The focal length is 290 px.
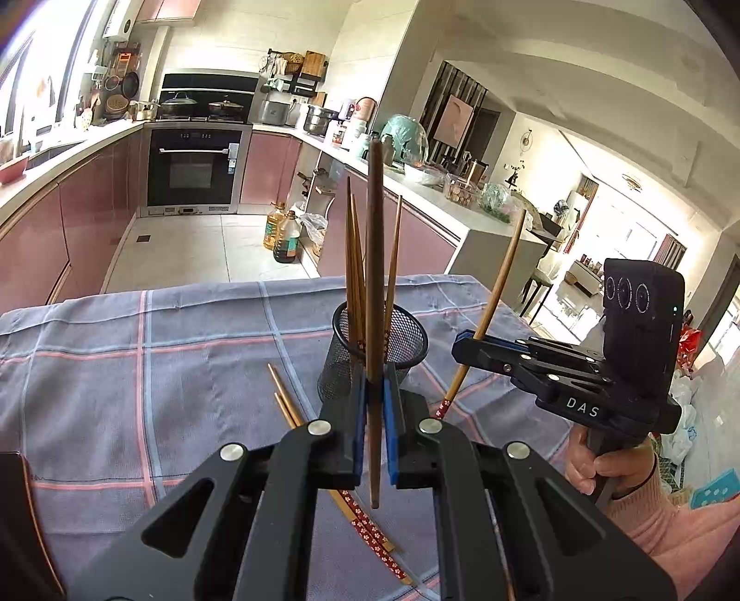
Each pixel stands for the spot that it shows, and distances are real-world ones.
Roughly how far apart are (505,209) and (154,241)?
2.115 m

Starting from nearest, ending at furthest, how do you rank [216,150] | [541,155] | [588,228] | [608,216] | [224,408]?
[224,408] → [216,150] → [541,155] → [608,216] → [588,228]

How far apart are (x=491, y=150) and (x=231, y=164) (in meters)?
3.896

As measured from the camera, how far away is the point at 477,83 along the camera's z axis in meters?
2.944

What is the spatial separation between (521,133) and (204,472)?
17.456 feet

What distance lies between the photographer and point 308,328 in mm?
356

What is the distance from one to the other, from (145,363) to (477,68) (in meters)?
4.089

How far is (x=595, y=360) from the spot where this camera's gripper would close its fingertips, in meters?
0.182

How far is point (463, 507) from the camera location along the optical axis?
1.89 inches

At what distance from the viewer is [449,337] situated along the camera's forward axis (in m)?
0.432

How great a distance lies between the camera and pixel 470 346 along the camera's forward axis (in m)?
0.176

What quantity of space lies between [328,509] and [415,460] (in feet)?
0.591

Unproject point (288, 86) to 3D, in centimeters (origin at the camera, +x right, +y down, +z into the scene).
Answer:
(-77.6, -198.6, 203.2)

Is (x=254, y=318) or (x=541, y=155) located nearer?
(x=254, y=318)

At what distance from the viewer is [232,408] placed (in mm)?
232

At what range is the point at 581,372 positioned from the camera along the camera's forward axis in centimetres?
14.3

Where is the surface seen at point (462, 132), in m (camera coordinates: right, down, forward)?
(1.260, -2.317, 3.343)

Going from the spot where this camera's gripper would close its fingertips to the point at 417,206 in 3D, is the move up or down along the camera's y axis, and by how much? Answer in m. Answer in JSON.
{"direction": "up", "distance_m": 0.336}

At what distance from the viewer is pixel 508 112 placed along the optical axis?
350.2cm

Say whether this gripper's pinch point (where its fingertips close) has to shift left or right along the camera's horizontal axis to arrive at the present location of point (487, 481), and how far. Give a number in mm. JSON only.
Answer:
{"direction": "right", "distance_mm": 33}

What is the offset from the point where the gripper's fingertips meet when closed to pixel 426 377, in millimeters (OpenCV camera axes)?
(69, 64, 216)

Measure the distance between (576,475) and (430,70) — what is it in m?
3.825

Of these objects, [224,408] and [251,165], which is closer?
[224,408]

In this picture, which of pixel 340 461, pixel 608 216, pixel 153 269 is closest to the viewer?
pixel 340 461

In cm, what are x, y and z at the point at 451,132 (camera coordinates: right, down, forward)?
(107.9, -225.5, 327.5)

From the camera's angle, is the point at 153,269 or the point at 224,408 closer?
the point at 224,408

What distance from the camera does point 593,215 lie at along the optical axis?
16.538 feet
